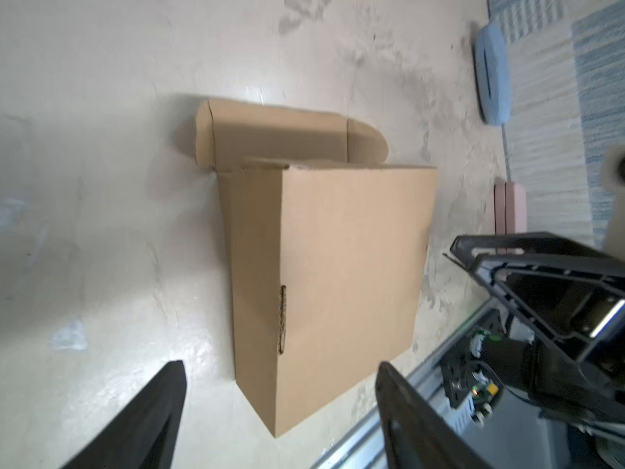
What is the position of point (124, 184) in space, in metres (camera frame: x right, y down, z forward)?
(-0.118, -0.030, 0.150)

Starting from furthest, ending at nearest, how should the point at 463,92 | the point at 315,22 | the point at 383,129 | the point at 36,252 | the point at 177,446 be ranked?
the point at 463,92, the point at 383,129, the point at 315,22, the point at 177,446, the point at 36,252

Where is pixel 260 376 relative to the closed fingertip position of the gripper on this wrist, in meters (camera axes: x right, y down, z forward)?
(-0.020, 0.036, 0.071)

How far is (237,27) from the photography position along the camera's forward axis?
0.203 m

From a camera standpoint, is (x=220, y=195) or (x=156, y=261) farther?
(x=220, y=195)

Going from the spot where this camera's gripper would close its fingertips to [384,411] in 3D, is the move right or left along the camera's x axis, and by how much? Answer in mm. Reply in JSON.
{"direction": "right", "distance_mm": 37}

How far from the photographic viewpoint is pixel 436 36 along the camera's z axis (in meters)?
0.421

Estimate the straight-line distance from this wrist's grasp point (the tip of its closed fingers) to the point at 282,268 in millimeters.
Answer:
52

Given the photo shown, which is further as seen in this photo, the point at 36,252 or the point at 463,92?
the point at 463,92

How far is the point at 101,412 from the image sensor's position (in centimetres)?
14.2

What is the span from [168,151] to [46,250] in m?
0.088

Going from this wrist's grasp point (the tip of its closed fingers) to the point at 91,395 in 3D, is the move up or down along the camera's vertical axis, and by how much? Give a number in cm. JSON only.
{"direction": "down", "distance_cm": 3.9}

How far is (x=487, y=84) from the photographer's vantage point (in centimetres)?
49.4

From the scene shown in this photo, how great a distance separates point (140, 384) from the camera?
15.5 cm

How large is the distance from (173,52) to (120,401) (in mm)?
217

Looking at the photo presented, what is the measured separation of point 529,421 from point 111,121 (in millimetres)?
847

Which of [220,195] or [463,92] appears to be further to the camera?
[463,92]

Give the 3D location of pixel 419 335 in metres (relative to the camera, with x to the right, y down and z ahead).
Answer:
(0.135, 0.122, 0.365)

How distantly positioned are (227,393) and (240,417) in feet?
0.071

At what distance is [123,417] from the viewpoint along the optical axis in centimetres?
6.4

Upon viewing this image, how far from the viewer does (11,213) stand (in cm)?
11.7

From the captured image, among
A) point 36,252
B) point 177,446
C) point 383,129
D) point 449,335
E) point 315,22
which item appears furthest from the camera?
point 449,335

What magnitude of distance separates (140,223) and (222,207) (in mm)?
56

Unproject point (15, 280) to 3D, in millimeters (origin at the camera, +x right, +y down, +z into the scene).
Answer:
(-154, 22, 117)

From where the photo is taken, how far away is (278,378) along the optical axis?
151 mm

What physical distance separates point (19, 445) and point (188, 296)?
10.5 cm

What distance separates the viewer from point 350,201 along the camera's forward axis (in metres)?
0.159
